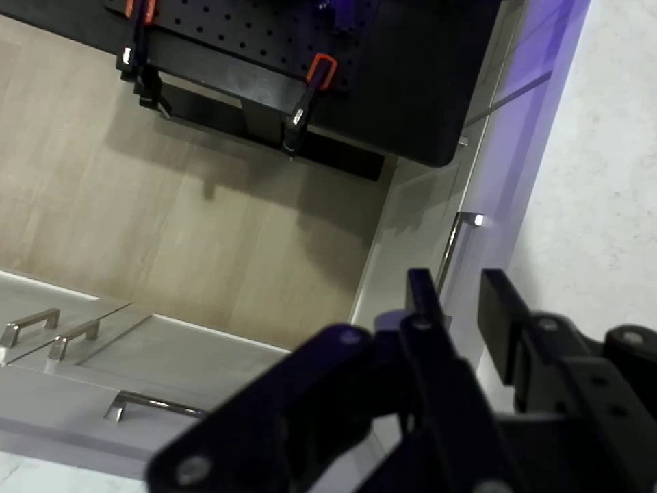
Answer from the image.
distance the surface at [330, 90] and the surface at [177, 152]
Report lengths in centimeters. Just the number.
78

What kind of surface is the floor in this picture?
Light wood-look flooring

the depth at the drawer handle at pixel [449, 249] (centimeters)? Just the number.
62

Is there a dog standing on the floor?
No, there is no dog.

Between the drawer handle at pixel [449, 249] and the surface at [142, 143], how far is it (centimeters)? Just the number.
95

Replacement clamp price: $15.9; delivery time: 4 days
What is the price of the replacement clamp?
$15.9

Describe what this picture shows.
A downward view past a black gripper shows cabinets with metal handles, pale countertops, a wood-look floor, and a black table with orange-and-black clamps on it.

What's the difference between how far the surface at [19, 254] is and how far the surface at [330, 90] is from the camera (centimeters)? Just the number.
65

